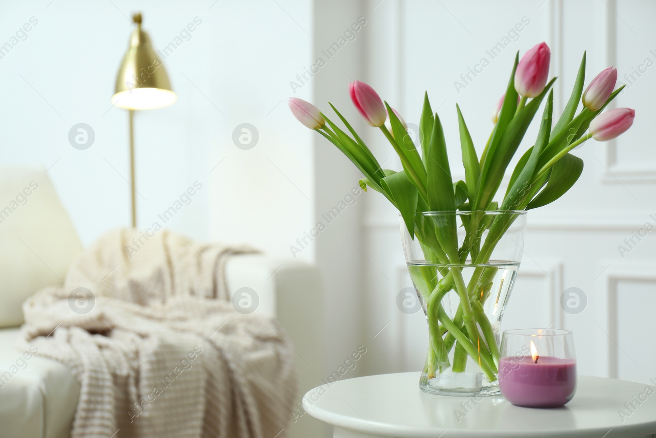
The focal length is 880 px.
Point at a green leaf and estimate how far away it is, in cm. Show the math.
Location: (497, 135)
Edges: (475, 209), (518, 51)
Size in pixels = √((518 − 475)² + (209 − 51)²) = 164 px
Real size ≈ 17.6 cm
Depth = focal length × real size ÷ size in pixels = 880 × 17.6 ÷ 164 = 94.4 cm
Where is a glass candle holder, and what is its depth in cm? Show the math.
Location: (537, 367)
Edges: (525, 329), (550, 407)
Size in pixels = √((550 − 525)² + (407 − 329)²) = 82 px
Real size ≈ 8.6 cm
Depth = focal length × real size ÷ size in pixels = 880 × 8.6 ÷ 82 = 92.3 cm
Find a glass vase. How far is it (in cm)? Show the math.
Location: (464, 293)
Edges: (460, 395), (466, 212)
Size in pixels = √((466 − 460)² + (395 − 212)²) = 183 px
Real size ≈ 19.9 cm
Depth = focal length × real size ÷ size in pixels = 880 × 19.9 ÷ 183 = 95.7 cm
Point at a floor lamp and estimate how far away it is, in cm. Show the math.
Location: (141, 86)
Edges: (133, 226), (139, 14)
Size in pixels = √((139 − 133)² + (226 − 14)²) = 212 px
Real size ≈ 55.3 cm
Depth = focal length × real size ÷ size in pixels = 880 × 55.3 ÷ 212 = 229.5 cm
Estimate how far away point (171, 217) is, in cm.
270.8
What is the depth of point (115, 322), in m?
1.576
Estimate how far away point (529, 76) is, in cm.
91.1
